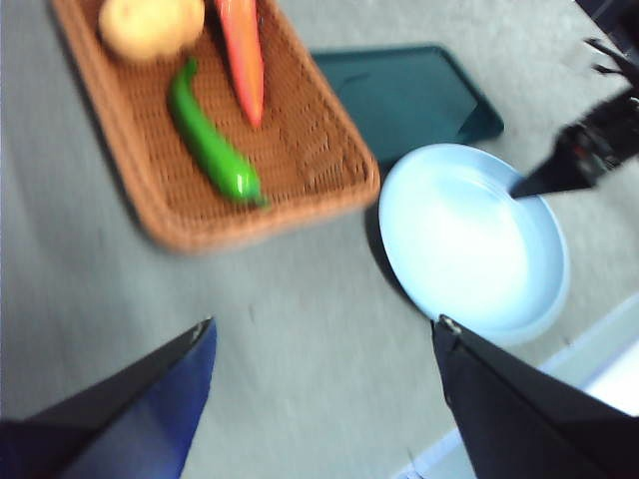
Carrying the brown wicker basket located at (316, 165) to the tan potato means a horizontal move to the left in the frame.
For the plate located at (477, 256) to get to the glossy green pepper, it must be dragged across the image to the left.
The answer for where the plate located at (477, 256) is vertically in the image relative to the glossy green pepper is down.
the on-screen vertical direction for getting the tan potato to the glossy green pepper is down
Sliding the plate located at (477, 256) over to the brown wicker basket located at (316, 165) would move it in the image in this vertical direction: up.
